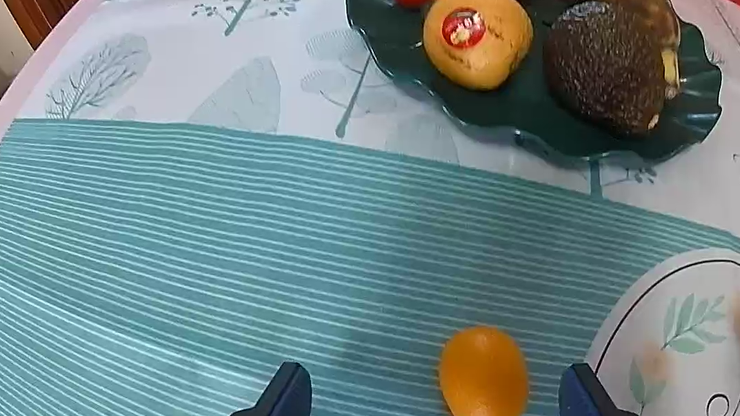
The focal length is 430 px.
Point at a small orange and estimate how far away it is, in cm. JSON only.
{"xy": [484, 371], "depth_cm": 13.3}
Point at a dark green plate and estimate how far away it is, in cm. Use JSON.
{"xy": [522, 106], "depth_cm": 20.1}
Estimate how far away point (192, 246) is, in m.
0.167
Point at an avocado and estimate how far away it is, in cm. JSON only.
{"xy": [603, 59], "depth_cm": 16.3}
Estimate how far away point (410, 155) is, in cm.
19.3
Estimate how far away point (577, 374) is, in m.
0.107
